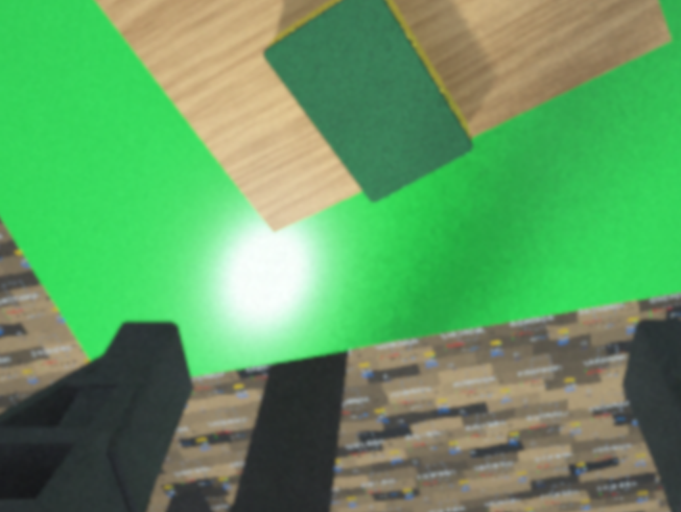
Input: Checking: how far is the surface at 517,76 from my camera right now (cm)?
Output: Roughly 31.1 centimetres
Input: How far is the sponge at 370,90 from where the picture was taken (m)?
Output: Roughly 0.292 metres
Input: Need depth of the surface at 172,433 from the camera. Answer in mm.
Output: Roughly 100 millimetres
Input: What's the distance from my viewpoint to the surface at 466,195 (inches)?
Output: Roughly 14.1 inches
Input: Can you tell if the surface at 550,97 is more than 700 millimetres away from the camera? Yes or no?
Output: No
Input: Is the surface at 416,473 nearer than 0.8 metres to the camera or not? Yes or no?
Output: No
